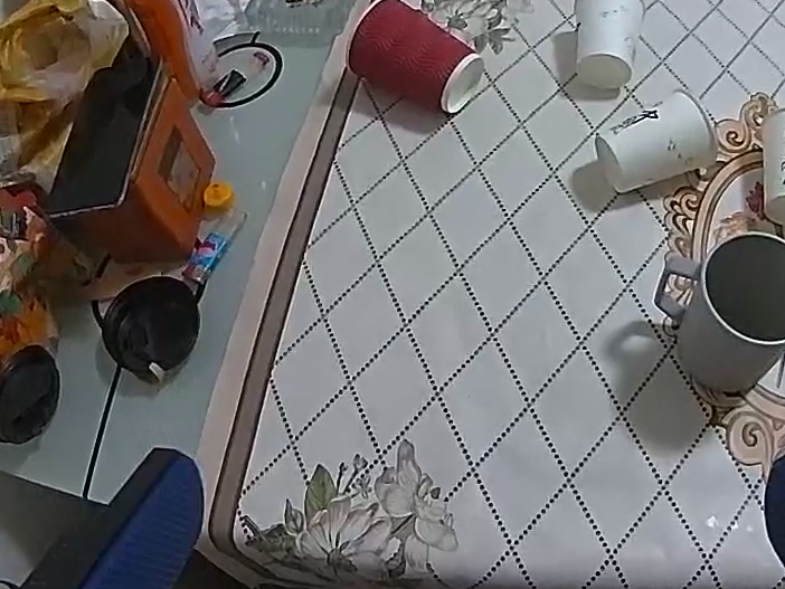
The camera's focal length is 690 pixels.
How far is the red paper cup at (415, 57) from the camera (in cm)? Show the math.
Real size ≈ 7.2 cm
Edge pixels: (395, 92), (435, 24)
Size in pixels = √((435 − 395)² + (92 − 24)²) = 79 px
Distance = focal length × real size / size in pixels = 690 × 7.2 / 79 = 62.9 cm
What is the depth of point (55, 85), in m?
0.50
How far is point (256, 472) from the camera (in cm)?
46.9
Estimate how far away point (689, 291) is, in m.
0.53
